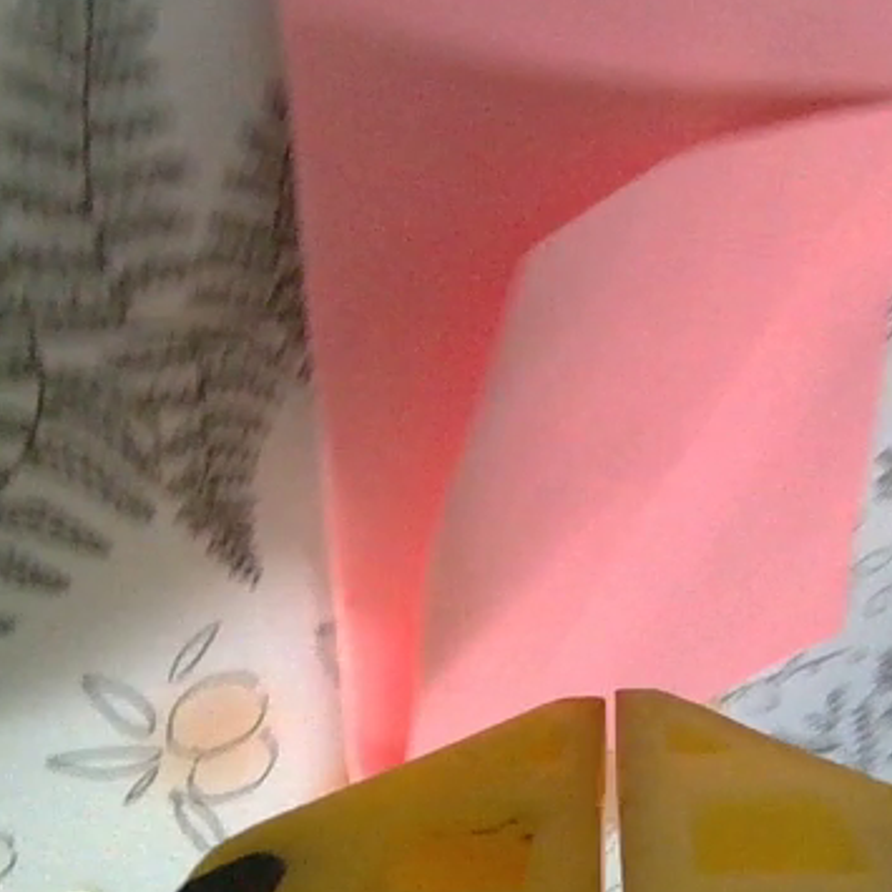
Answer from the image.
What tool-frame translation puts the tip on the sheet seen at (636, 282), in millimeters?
right 3 millimeters, then up 30 millimeters, then forward 46 millimeters

